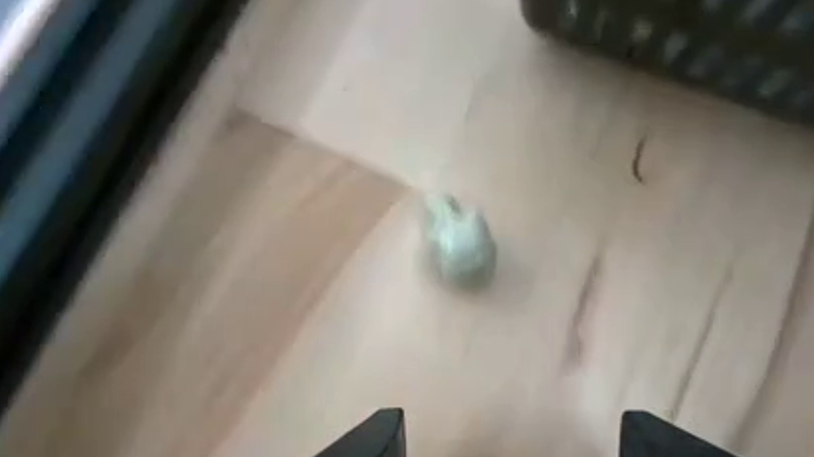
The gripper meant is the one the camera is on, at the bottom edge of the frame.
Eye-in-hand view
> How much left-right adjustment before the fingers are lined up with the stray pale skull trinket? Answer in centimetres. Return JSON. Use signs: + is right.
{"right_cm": -1.0}
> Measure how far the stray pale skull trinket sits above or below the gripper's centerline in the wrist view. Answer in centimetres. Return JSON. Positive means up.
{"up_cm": 2.8}
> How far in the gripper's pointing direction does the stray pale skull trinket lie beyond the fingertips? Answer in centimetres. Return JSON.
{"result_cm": 2.7}
